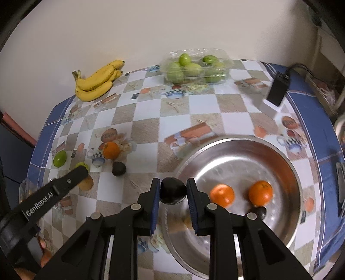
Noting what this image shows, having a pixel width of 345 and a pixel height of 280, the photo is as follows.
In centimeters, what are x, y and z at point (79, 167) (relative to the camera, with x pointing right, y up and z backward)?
(-11.9, -2.5, -13.9)

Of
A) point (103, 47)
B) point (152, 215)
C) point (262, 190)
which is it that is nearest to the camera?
point (152, 215)

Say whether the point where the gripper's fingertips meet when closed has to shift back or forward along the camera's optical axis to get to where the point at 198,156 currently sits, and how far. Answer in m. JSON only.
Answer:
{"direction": "forward", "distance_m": 0.075}

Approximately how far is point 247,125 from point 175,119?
0.155 metres

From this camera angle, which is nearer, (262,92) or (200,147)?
(200,147)

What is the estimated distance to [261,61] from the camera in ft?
1.067

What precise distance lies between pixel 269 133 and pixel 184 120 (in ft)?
0.615

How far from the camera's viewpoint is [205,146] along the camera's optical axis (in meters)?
0.203

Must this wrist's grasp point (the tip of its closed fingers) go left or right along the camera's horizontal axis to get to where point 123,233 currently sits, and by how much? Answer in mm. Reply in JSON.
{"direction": "left", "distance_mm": 25}

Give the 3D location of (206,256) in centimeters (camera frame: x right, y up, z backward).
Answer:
(5.5, -17.1, -15.2)

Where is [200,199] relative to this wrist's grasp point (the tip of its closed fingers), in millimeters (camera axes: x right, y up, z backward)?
(19, 1, 44)

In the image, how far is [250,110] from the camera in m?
0.254

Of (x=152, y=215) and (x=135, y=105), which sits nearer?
(x=152, y=215)

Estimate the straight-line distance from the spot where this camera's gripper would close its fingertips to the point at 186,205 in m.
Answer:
0.090

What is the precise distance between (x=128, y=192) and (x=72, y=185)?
0.126 m

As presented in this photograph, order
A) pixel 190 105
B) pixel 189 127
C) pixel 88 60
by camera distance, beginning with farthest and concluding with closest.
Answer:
pixel 88 60 > pixel 190 105 > pixel 189 127

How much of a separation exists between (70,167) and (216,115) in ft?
1.306

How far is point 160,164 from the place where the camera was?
0.241 meters

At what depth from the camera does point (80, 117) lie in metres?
0.372

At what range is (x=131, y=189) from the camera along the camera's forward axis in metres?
0.231

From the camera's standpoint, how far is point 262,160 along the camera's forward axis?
0.194m

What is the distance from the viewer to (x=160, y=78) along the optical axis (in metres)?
0.363

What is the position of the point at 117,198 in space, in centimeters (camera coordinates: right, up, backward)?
(-10.5, -9.7, -22.8)

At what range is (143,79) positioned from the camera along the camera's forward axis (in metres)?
0.381

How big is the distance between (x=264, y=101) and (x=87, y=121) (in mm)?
487

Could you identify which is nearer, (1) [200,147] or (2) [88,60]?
(1) [200,147]

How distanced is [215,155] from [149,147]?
0.129 metres
